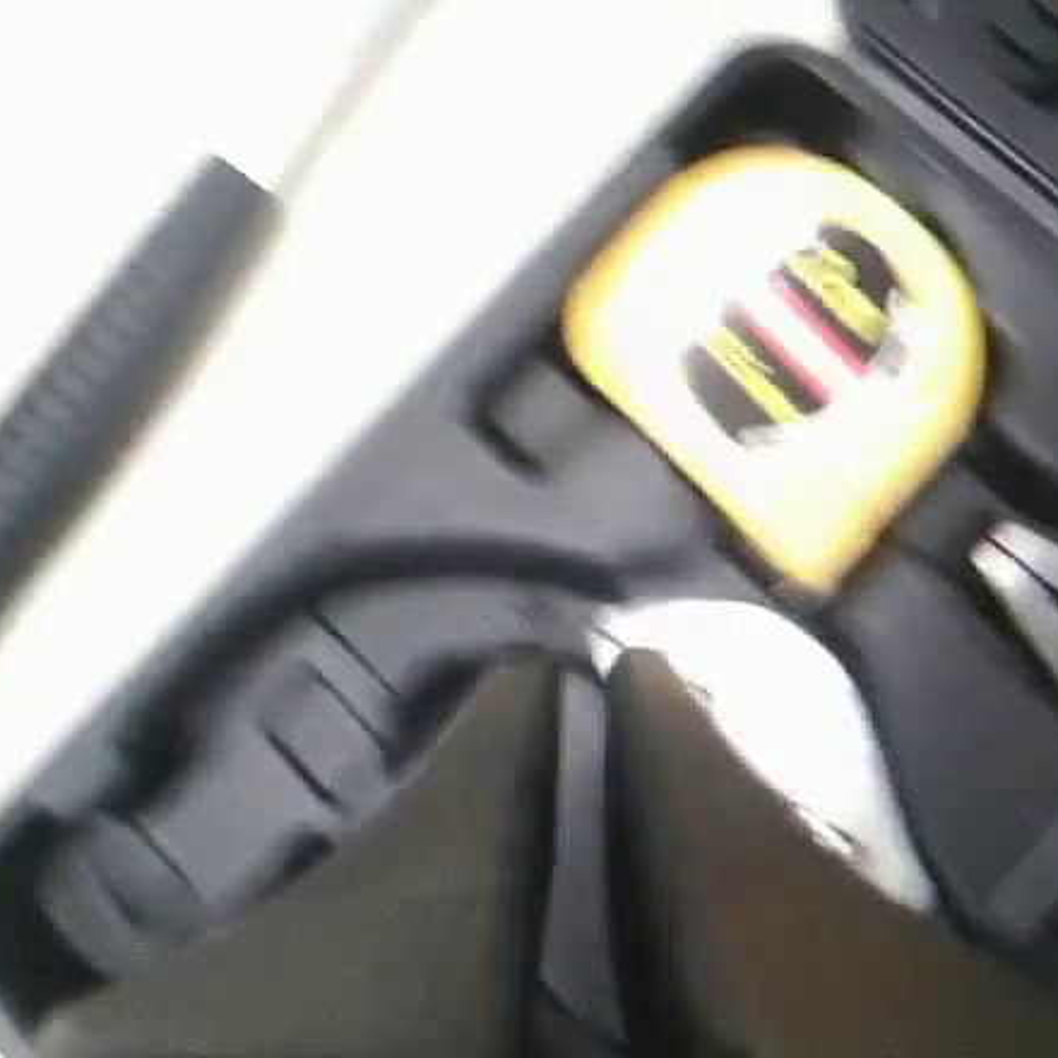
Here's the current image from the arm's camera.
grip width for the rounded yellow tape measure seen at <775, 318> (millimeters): 67
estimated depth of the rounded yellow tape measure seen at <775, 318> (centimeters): 19.6
